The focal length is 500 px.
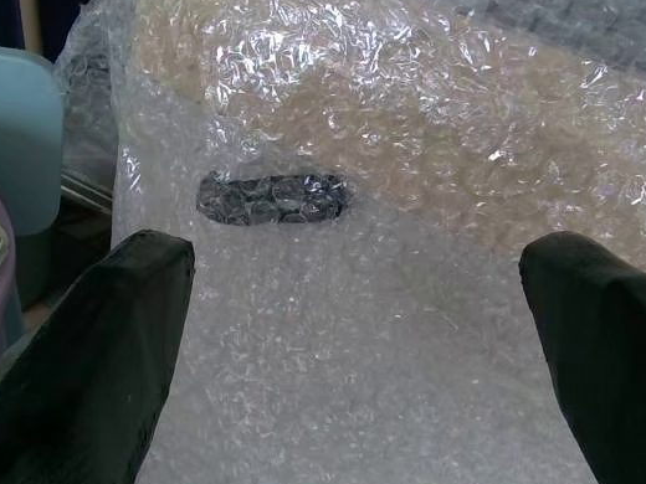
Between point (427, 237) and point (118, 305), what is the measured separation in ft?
0.302

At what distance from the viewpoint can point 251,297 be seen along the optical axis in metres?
0.168

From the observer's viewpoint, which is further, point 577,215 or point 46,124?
point 46,124

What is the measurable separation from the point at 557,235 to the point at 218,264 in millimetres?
103

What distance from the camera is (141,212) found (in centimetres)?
17.5

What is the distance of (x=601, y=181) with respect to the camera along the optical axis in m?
0.107

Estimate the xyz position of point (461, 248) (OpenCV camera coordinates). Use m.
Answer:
(0.038, 0.002, 0.138)

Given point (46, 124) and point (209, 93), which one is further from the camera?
point (46, 124)

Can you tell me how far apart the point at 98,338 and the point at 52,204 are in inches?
19.15

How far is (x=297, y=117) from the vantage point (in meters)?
0.129

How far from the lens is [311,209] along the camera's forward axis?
0.145 metres

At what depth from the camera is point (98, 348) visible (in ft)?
0.201

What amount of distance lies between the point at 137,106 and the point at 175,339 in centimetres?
9.4

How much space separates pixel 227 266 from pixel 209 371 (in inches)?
1.91

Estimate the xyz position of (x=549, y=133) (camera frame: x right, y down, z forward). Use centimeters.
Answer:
(4.9, -2.4, 10.9)

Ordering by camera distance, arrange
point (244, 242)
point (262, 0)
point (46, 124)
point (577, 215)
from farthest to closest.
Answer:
1. point (46, 124)
2. point (244, 242)
3. point (262, 0)
4. point (577, 215)

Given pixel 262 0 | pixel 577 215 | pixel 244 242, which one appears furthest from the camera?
pixel 244 242

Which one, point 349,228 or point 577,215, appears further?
point 349,228

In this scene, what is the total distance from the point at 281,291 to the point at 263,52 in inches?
2.84

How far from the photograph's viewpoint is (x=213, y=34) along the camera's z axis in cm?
13.9

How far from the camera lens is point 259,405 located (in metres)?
0.186

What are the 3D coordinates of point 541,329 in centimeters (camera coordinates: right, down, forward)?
(4.3, 1.7, 10.0)

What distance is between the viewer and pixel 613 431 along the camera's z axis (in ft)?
0.241
